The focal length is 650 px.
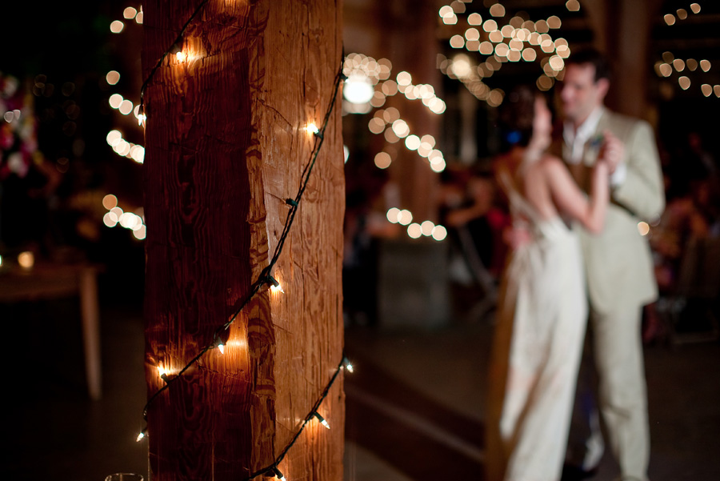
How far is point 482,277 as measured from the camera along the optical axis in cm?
627

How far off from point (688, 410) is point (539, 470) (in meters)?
1.76

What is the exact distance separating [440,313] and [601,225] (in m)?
3.55

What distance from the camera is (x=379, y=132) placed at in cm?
1175

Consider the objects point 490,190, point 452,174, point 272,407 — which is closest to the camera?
point 272,407

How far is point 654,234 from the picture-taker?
5656 millimetres

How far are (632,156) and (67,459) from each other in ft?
9.53

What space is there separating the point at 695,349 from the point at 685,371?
2.40 feet

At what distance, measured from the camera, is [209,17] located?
1.64 m

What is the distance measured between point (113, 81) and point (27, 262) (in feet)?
14.3

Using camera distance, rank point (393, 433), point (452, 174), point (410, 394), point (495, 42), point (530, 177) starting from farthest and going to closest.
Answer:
1. point (495, 42)
2. point (452, 174)
3. point (410, 394)
4. point (393, 433)
5. point (530, 177)

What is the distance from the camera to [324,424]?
67.9 inches

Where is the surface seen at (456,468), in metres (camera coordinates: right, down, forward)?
(0.46, 1.08, 3.06)

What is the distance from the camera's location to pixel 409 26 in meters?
5.95

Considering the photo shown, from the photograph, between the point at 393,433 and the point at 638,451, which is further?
the point at 393,433

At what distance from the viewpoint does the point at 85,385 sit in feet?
14.1

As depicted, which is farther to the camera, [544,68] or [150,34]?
[544,68]

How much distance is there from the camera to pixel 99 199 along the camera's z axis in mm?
7273

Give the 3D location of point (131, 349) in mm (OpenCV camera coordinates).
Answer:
(-1817, 865, 5145)

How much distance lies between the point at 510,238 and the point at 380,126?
9.49 m

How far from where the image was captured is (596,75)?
8.63ft

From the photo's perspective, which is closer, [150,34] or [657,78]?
[150,34]

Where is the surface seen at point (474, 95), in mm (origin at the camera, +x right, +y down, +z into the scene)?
(2582, -3280, 14648)
